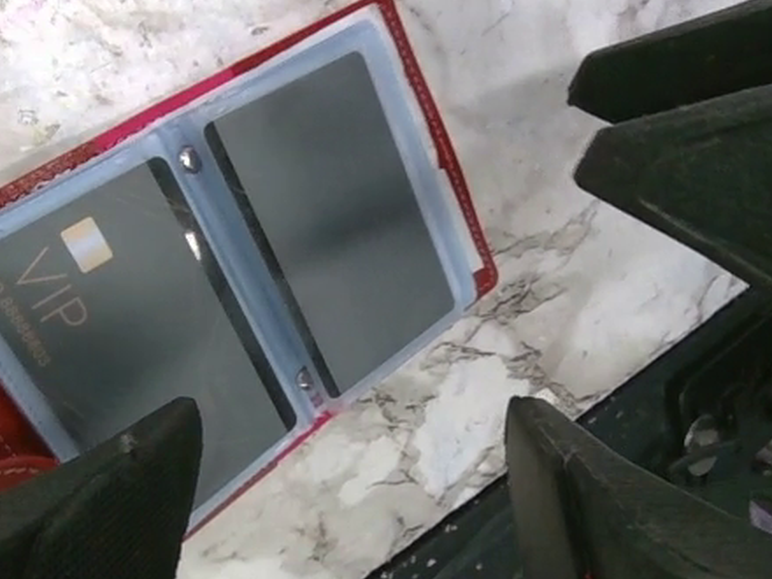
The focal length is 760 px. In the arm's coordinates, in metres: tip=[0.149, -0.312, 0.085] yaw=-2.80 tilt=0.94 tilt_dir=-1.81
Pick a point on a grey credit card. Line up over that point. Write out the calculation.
Grey credit card: at (100, 292)
Where the gripper would land: (212, 363)
Error right in the picture ≈ -0.029 m
Error up in the picture ≈ 0.020 m
Picture right, in the arm's axes = (cos(yaw), sin(yaw)) = (cos(-2.80), sin(-2.80)) = (-0.942, -0.335)
Picture up, in the arm's axes = (-sin(yaw), cos(yaw)) = (0.335, -0.942)
Move = error right × picture right + error up × picture up = -0.029 × (-0.942, -0.335) + 0.020 × (0.335, -0.942) = (0.034, -0.009) m
Target = tip + move = (0.149, -0.312) + (0.034, -0.009) = (0.183, -0.321) m
Length of the move = √(0.034² + (-0.009)²) = 0.035 m
Lined up before moving (within 0.02 m)? 0.035 ≥ 0.02, so no
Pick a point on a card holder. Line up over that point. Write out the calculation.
Card holder: at (230, 260)
Where the gripper would land: (212, 363)
Error right in the picture ≈ 0.005 m
Error up in the picture ≈ 0.027 m
Picture right, in the arm's axes = (cos(yaw), sin(yaw)) = (cos(-2.80), sin(-2.80)) = (-0.942, -0.335)
Picture up, in the arm's axes = (-sin(yaw), cos(yaw)) = (0.335, -0.942)
Move = error right × picture right + error up × picture up = 0.005 × (-0.942, -0.335) + 0.027 × (0.335, -0.942) = (0.004, -0.027) m
Target = tip + move = (0.149, -0.312) + (0.004, -0.027) = (0.153, -0.339) m
Length of the move = √(0.004² + (-0.027)²) = 0.027 m
Lined up before moving (within 0.02 m)? 0.027 ≥ 0.02, so no
